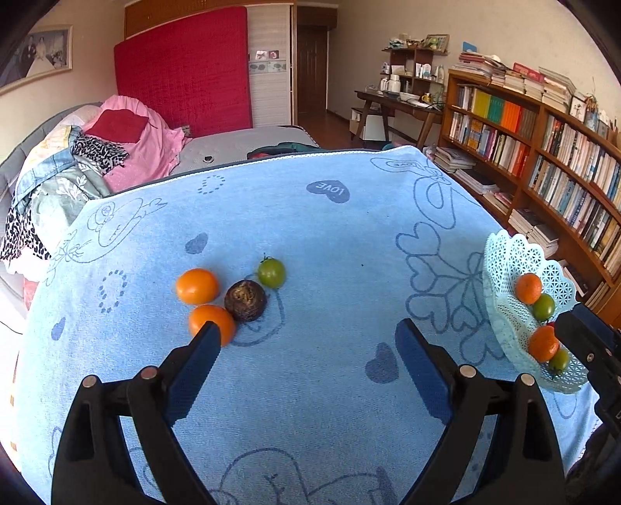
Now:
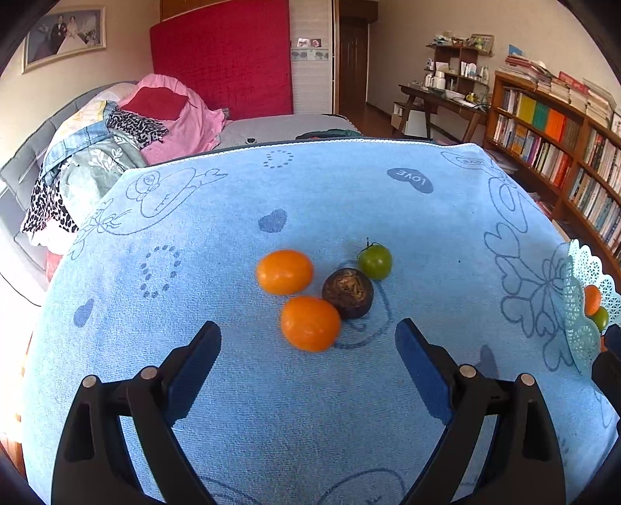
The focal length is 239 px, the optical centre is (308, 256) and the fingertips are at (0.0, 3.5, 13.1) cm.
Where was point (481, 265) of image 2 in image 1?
[388, 266]
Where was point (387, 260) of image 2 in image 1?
[280, 270]
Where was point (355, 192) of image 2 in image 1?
[271, 210]
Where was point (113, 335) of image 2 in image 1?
[81, 344]
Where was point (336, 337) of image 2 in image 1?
[234, 337]
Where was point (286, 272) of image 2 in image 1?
[193, 287]
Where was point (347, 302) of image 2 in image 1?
[240, 308]
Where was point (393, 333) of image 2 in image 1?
[284, 333]
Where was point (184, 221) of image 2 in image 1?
[131, 249]
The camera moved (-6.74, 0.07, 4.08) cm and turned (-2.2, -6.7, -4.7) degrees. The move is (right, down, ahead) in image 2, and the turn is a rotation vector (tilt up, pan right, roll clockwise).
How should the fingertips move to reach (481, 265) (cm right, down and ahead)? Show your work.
In image 1: (388, 266)
Lens distortion: too large to triangulate
Estimated depth ~ 20.9 cm
Right of the camera ~ 18.7 cm
Down from the camera ~ 0.9 cm
From the fingertips = (right, down, depth) - fingertips = (18.7, 0.9, 20.9) - (0.0, 3.5, 13.1) = (18.7, -2.6, 7.8) cm
Between the fingers? no
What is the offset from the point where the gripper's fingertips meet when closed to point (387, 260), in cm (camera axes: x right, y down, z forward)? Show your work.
In image 1: (280, 270)
Lens distortion: small
Corrected for the turn = (280, 270) rotated by (2.2, 6.7, 4.7) degrees = (307, 260)
Disparity in x = 307 - 387 = -80 px
Pixels from centre = 307 - 308 = -1 px
Depth = (focal length * move right - pixels from centre * move ahead) / disparity = (239 * (-6.74) - (-1) * 4.08) / (-80) = (-1610.86 - (-4.08)) / (-80) = -1606.78 / (-80) = 20.1 cm
Right of the camera ~ 6.9 cm
Down from the camera ~ 0.3 cm
From the fingertips = (right, down, depth) - fingertips = (6.9, 0.3, 20.1) - (0.0, 3.5, 13.1) = (6.9, -3.2, 7.0) cm
Between the fingers? no
